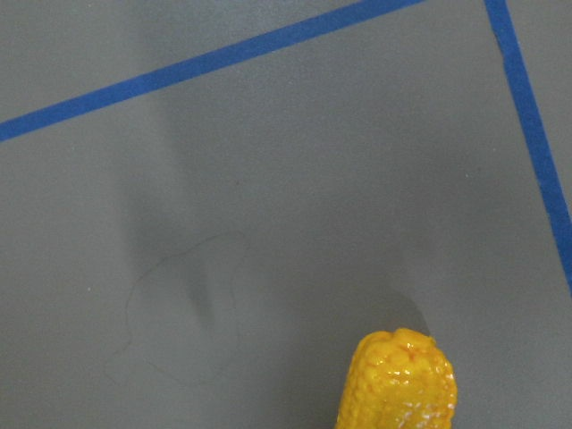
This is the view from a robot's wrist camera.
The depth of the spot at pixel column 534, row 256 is 0.206 metres.
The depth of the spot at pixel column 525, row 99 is 0.205 metres.
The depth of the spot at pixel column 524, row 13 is 0.204 metres.
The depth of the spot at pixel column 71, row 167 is 0.226 metres.
